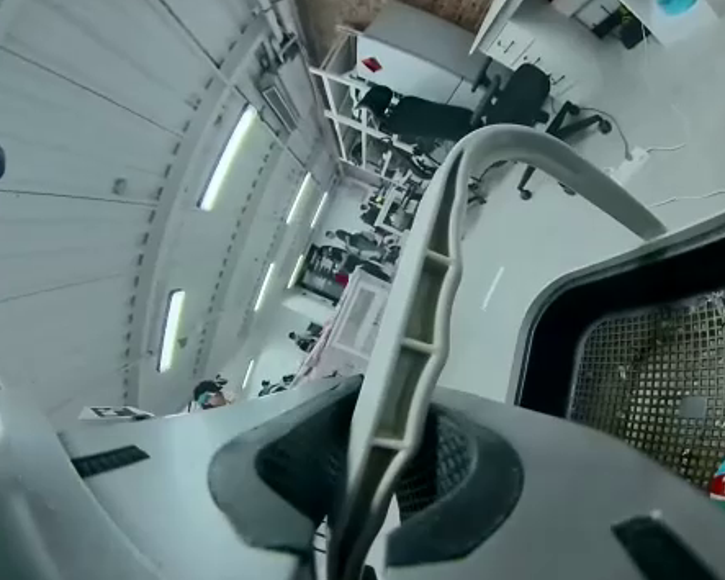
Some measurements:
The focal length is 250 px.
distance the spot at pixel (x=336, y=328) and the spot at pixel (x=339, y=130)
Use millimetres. 2888
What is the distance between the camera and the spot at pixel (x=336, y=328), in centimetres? 178.5
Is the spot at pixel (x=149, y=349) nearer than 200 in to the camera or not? Yes
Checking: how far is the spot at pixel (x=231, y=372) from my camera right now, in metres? 4.970
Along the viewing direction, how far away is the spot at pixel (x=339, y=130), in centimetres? 311.6
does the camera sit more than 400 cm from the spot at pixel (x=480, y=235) No
